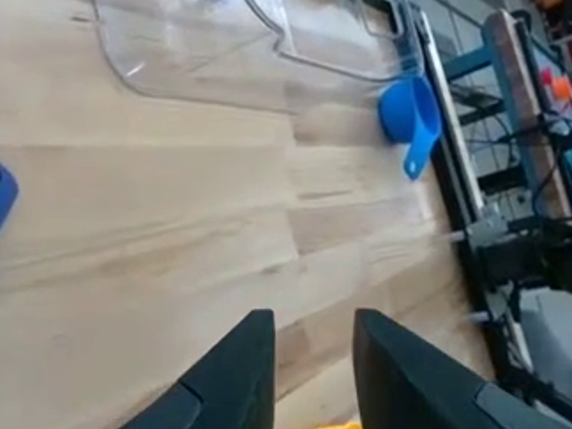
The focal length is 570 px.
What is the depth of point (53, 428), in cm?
25.4
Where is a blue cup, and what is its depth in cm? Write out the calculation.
Pixel: (408, 101)
Edge pixels: (394, 83), (429, 154)
Apparent span = √((429 - 394)² + (154 - 83)²) = 79 px
True span ≈ 9.2 cm
Distance = focal length × true span / apparent span = 570 × 9.2 / 79 = 66.4 cm
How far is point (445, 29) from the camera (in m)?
3.810
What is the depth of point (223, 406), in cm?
6.8
